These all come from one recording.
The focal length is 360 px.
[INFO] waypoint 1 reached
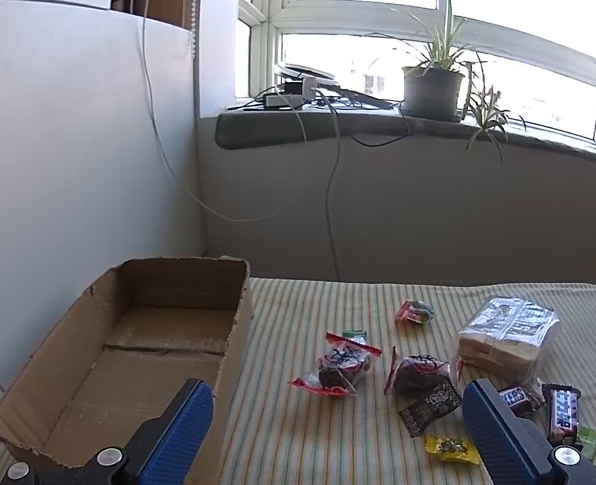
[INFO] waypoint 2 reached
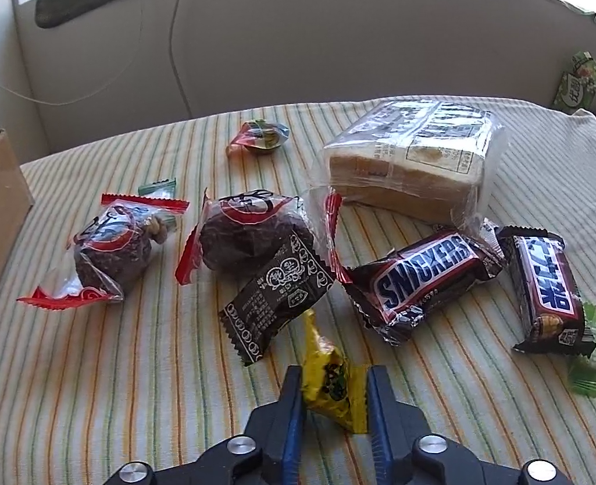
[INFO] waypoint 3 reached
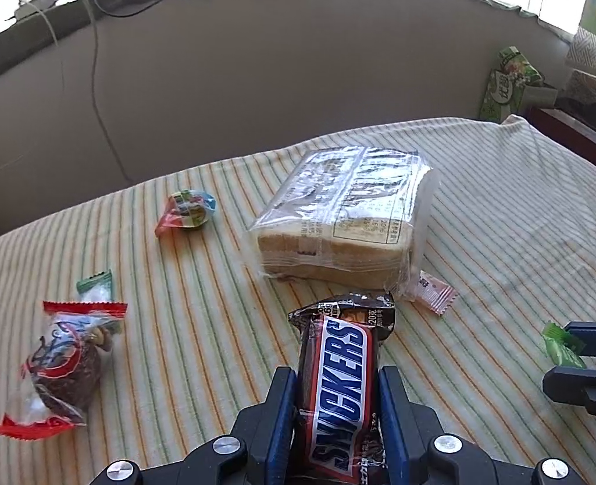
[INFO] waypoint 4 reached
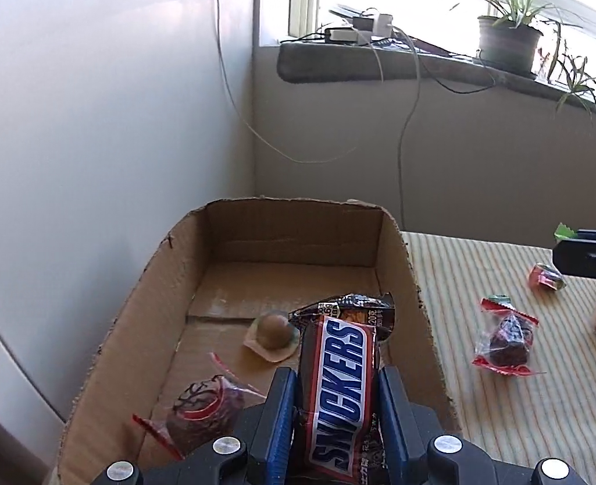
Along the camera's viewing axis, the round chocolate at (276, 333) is 242 mm out.
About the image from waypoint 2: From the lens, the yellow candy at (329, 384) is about 104 mm away.
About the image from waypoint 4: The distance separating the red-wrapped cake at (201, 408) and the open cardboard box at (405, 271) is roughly 154 mm.
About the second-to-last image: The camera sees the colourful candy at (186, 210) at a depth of 221 mm.
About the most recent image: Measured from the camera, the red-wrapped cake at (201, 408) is 158 mm away.
